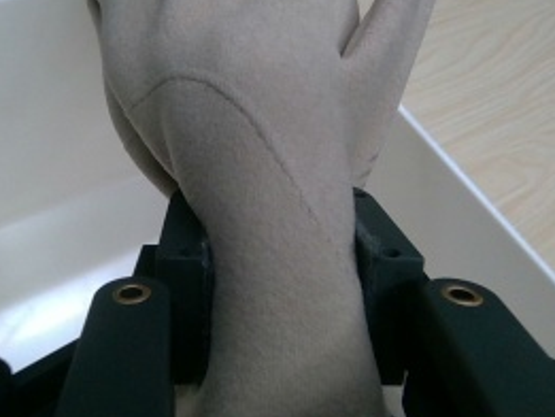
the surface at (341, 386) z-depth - 76 mm.
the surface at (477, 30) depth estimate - 478 mm.
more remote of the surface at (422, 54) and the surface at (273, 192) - The surface at (422, 54).
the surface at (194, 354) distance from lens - 80 mm.
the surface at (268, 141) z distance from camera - 85 mm.
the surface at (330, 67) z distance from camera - 98 mm.
